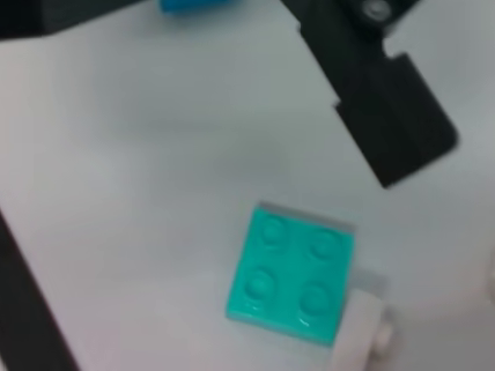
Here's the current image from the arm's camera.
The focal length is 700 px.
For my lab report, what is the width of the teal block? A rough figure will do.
around 0.03 m

